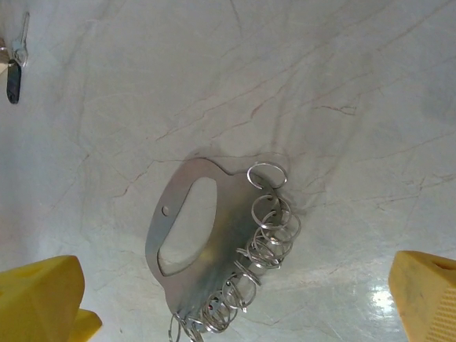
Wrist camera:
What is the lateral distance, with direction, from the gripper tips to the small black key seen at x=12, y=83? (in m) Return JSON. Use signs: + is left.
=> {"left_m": 0.231}
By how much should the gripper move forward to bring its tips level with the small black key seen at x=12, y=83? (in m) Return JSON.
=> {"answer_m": 0.253}
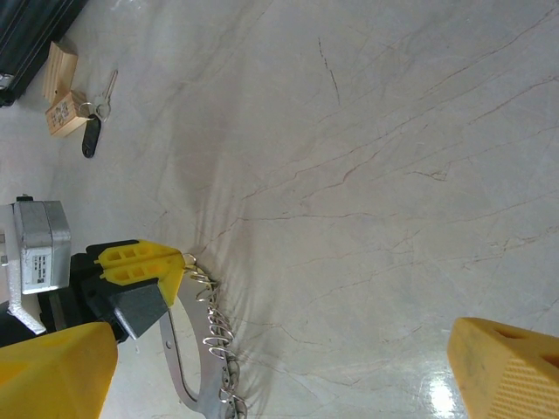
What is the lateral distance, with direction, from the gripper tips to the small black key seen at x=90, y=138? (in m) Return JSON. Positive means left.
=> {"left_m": 0.198}
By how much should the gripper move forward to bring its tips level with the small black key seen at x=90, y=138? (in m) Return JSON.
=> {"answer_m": 0.287}
